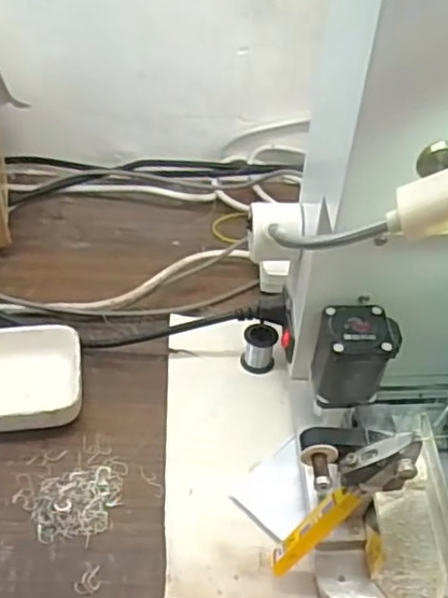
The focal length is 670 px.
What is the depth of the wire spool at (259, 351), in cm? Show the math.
Edges: (260, 322), (260, 374)
Real size ≈ 4.1 cm
Size in pixels = 374 - 322 = 52 px
Depth = focal length · real size / size in pixels = 670 · 4.1 / 52 = 52.8 cm
